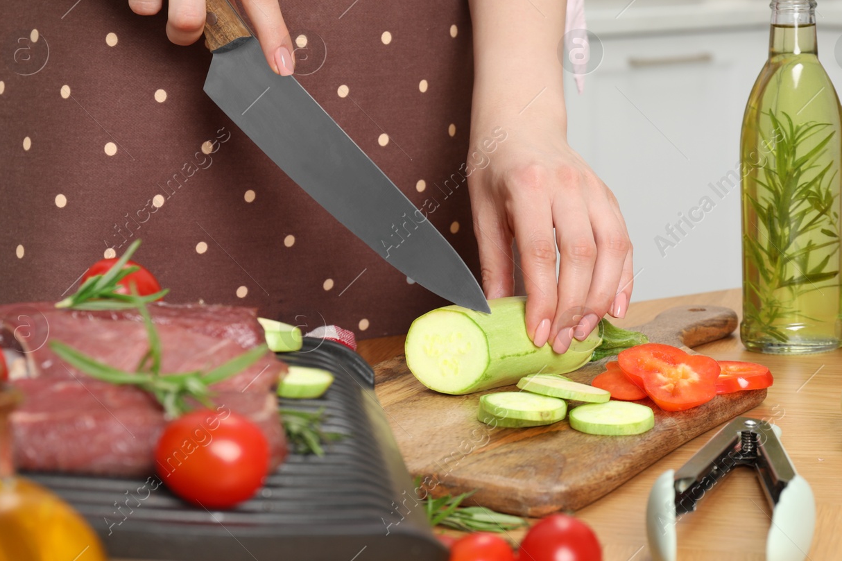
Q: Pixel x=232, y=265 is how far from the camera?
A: It's 43.2 inches away.
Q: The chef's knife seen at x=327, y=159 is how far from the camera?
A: It's 38.1 inches away.
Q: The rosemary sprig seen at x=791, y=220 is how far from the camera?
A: It's 41.5 inches away.
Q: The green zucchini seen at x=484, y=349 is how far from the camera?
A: It's 37.6 inches away.
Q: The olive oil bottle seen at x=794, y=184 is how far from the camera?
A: It's 41.4 inches away.
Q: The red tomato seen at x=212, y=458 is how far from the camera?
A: It's 26.7 inches away.
